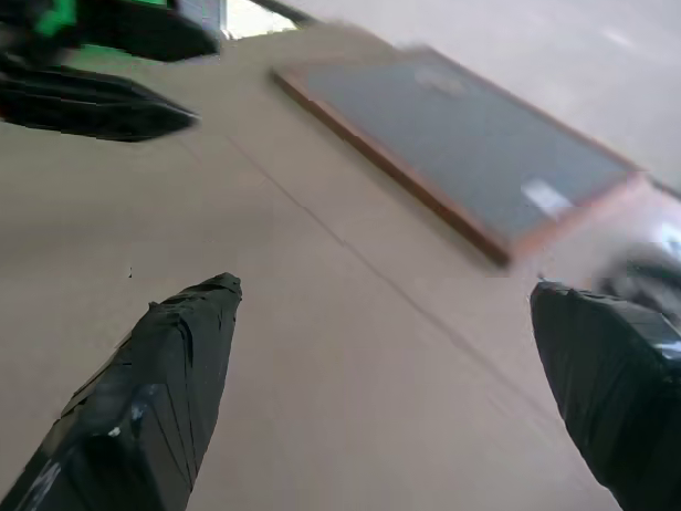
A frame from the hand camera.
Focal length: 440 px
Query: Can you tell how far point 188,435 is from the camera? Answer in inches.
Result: approx. 2.8 inches
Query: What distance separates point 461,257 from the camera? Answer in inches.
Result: approx. 13.0 inches
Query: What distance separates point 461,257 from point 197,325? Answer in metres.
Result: approx. 0.279 metres
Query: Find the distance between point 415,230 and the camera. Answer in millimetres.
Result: approx. 347 millimetres
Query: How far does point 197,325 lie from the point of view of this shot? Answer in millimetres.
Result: approx. 77 millimetres
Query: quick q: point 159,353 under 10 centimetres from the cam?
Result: yes
